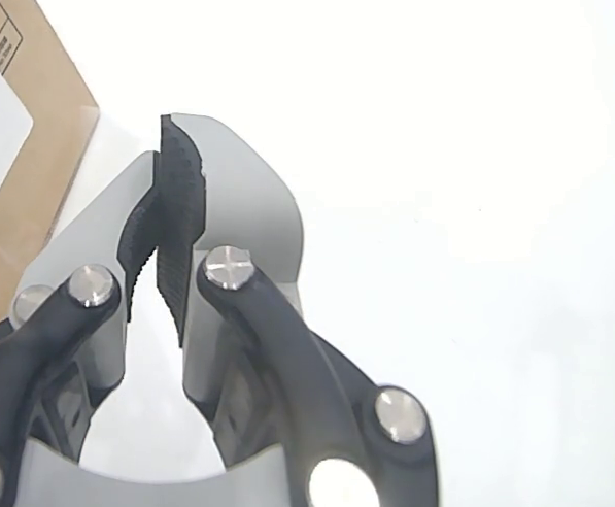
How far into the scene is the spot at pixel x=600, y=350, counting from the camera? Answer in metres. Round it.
0.28 metres
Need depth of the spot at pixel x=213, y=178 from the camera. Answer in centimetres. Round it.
10 centimetres
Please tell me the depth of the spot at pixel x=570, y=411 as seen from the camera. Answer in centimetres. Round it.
27 centimetres
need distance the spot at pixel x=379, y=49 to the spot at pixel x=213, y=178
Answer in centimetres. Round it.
27 centimetres
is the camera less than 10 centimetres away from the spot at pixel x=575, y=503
no
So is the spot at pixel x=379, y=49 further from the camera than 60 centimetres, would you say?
no
